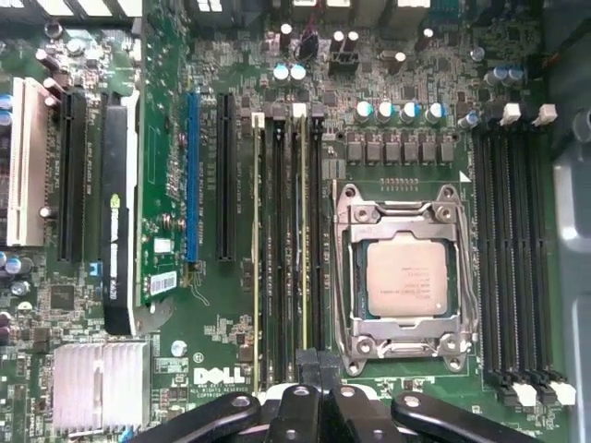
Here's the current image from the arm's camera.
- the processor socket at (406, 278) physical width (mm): 44
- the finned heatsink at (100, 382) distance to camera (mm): 180
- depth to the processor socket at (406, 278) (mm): 194
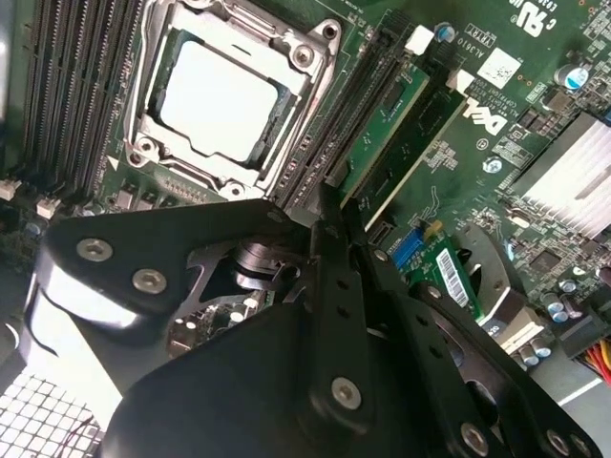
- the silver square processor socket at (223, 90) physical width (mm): 44
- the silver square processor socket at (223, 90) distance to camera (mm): 158
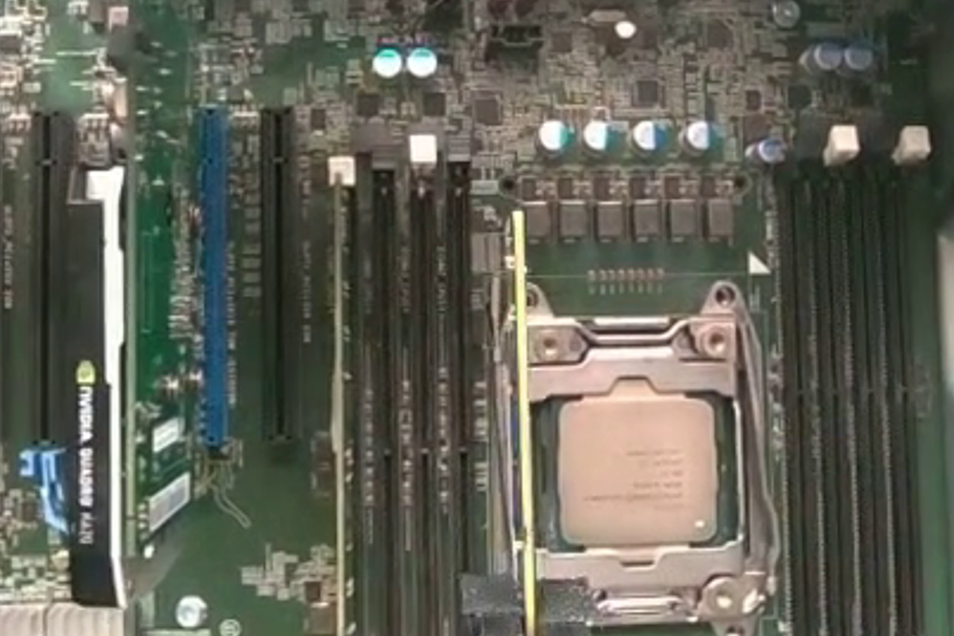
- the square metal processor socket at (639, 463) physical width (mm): 44
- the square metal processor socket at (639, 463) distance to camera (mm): 255
